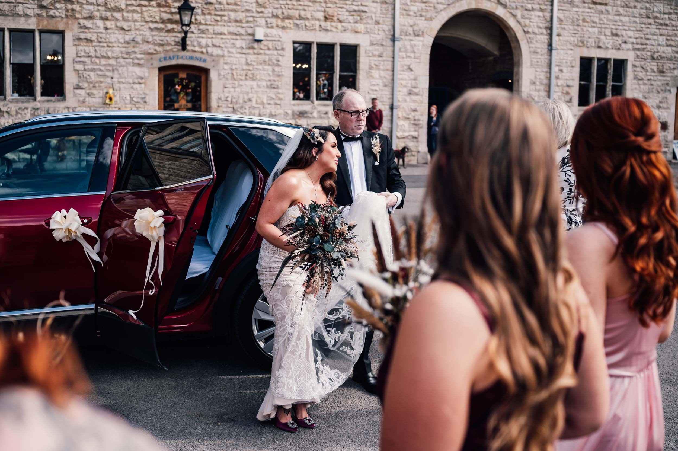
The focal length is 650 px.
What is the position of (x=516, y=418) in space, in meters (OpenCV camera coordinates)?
(0.34, 0.37, 1.25)

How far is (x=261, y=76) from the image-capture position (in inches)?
687

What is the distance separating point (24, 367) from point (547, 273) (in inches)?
36.3

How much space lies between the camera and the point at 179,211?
4223 mm

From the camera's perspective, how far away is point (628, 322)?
73.1 inches

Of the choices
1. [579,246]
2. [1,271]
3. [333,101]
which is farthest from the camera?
[333,101]

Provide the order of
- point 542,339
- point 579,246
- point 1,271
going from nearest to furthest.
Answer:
1. point 542,339
2. point 579,246
3. point 1,271

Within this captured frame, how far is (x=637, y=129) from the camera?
1.81 meters

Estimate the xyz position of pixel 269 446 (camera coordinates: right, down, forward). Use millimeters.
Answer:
(-393, 1257, 3701)

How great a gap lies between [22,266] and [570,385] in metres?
3.93

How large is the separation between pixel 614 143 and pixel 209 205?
4813 millimetres

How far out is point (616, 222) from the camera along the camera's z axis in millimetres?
1829

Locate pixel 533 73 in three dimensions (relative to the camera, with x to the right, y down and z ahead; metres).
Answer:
(6.11, -4.78, 20.44)

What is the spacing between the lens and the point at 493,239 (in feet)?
4.02

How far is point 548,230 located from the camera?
4.16 ft

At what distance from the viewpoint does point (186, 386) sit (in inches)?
179

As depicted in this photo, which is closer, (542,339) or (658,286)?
(542,339)

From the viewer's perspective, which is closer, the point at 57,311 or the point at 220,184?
the point at 57,311

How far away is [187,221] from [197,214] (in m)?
0.09

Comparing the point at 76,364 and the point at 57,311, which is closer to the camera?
the point at 76,364

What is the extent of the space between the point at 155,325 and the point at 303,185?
1.29 m

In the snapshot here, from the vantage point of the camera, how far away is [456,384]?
3.85 ft

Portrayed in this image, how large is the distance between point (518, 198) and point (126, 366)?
14.1 ft
